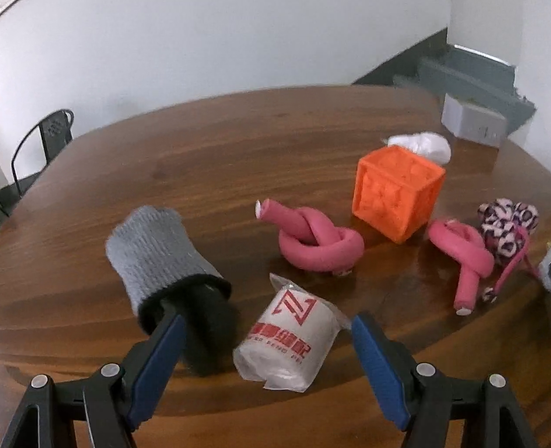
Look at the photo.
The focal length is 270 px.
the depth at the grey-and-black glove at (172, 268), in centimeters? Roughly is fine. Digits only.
13
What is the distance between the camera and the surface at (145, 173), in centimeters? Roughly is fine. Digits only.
31
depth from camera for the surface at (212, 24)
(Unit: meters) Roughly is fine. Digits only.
1.29
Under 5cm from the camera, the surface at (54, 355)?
No
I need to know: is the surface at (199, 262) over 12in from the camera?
No
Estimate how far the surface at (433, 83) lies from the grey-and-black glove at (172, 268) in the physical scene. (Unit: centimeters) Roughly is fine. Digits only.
197
